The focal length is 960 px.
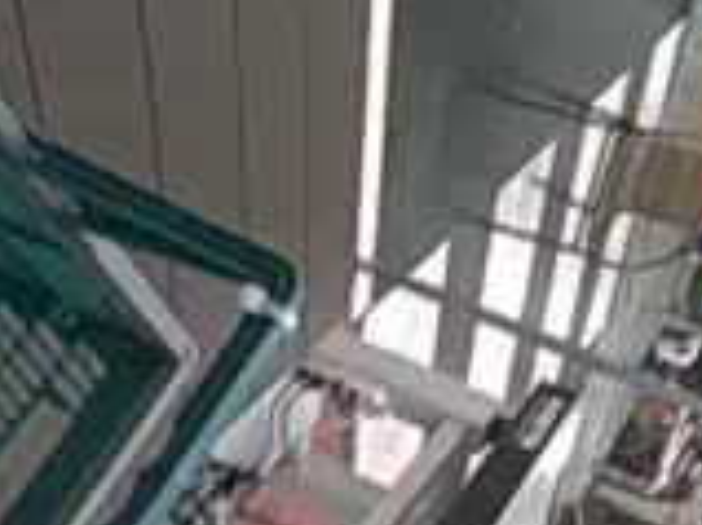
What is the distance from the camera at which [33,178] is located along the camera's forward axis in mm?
363

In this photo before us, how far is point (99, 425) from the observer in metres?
0.48

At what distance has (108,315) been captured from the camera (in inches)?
19.43

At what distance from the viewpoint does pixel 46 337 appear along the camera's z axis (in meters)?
0.51

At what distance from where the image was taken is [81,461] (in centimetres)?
47.8

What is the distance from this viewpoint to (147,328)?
0.48 m
